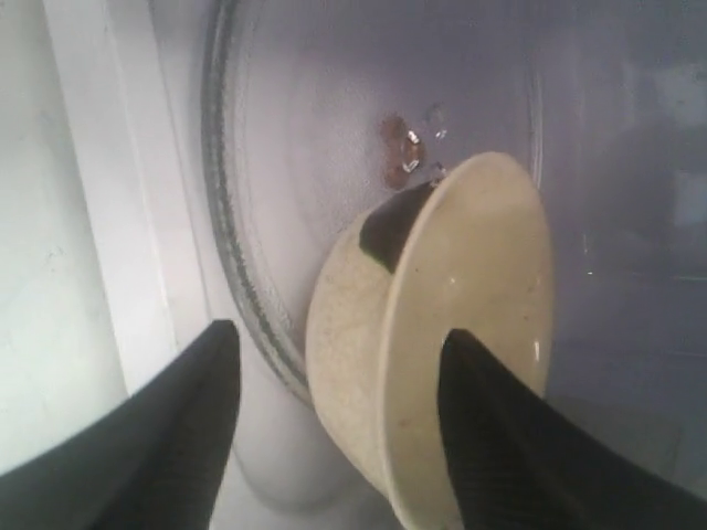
depth of the surface at [570, 253] = 41.1 cm
sensor-to-surface at [302, 316] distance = 20.2 cm
the surface at [467, 392] depth from viewpoint = 11.0 cm
farther of the surface at [360, 374] and the surface at [699, 315] = The surface at [699, 315]
